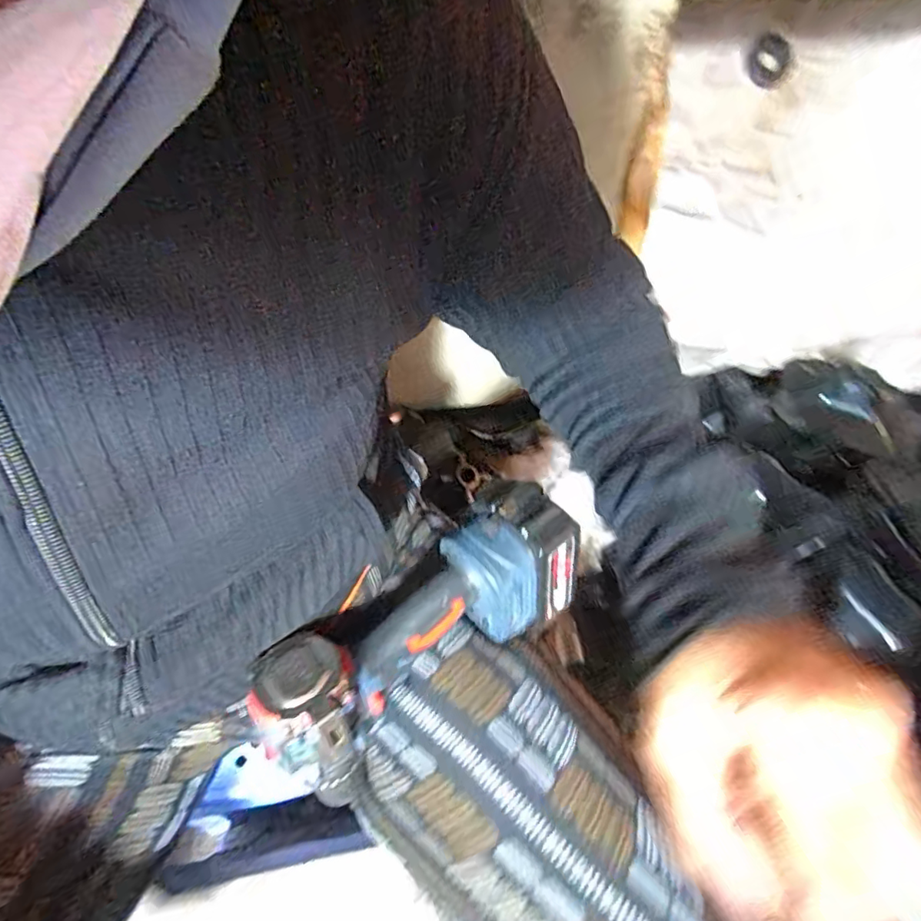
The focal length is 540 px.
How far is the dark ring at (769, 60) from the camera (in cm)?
80.0
